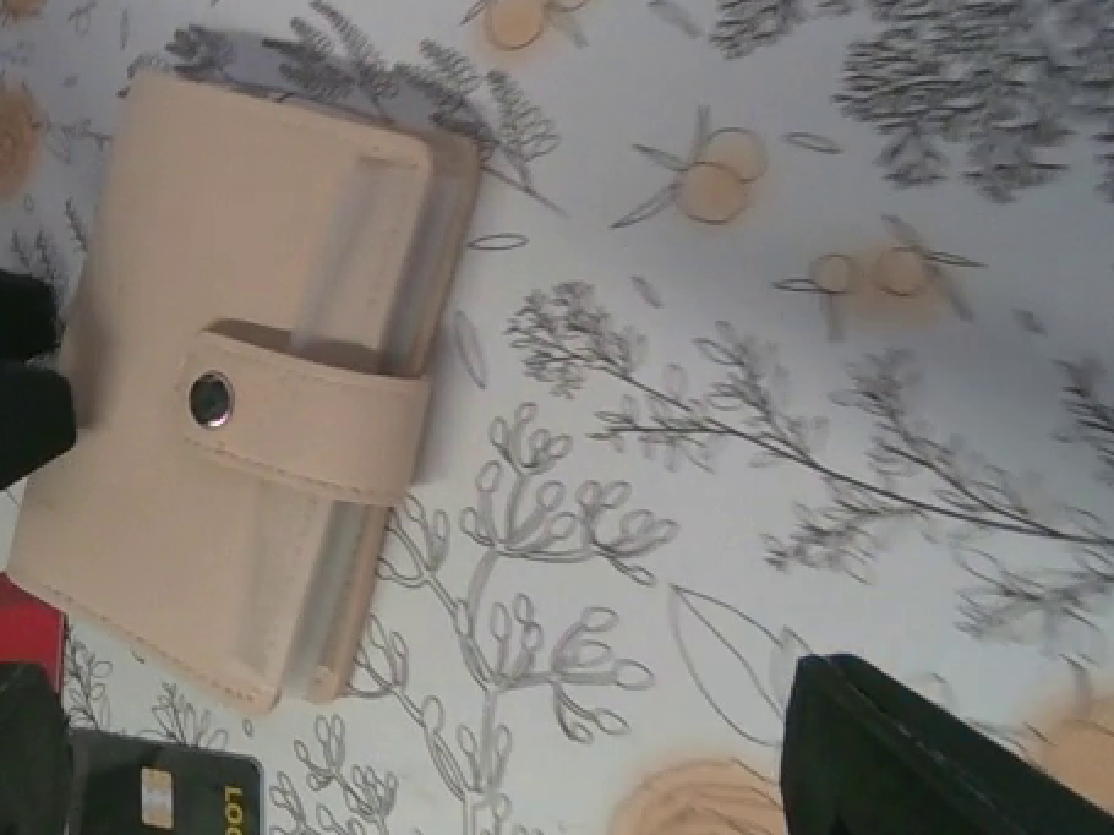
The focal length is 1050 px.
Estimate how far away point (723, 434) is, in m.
0.157
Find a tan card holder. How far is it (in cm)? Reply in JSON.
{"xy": [285, 209], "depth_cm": 18.5}
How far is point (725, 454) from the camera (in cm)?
15.7
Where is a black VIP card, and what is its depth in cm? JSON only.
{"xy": [162, 833], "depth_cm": 20.9}
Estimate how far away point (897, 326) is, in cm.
14.6
